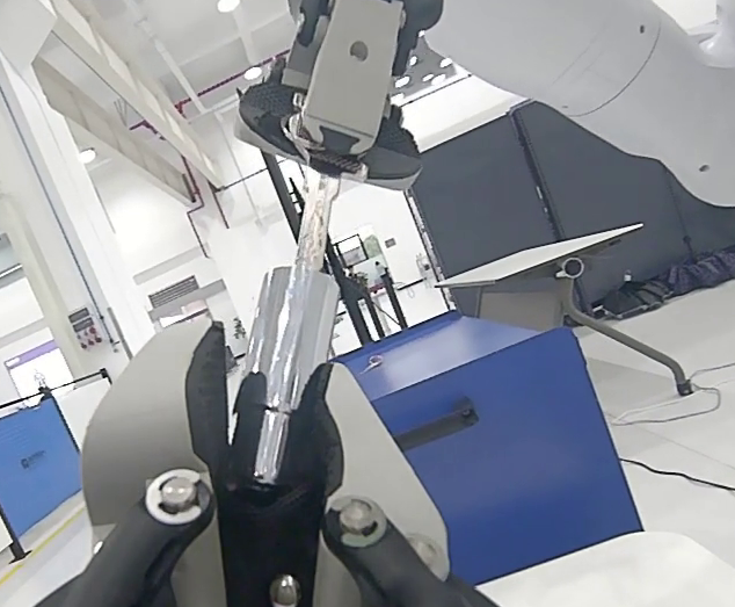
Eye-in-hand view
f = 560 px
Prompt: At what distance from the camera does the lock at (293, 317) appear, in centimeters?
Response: It's 12.5 cm away.

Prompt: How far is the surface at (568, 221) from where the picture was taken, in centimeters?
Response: Looks like 401.5 cm.

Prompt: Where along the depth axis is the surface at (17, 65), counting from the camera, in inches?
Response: It's about 188.2 in away.

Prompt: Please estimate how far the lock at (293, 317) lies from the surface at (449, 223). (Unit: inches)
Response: Looks like 159.3 in.

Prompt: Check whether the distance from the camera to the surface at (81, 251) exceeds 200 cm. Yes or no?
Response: yes

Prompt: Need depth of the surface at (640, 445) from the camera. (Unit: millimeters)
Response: Its depth is about 2149 mm.

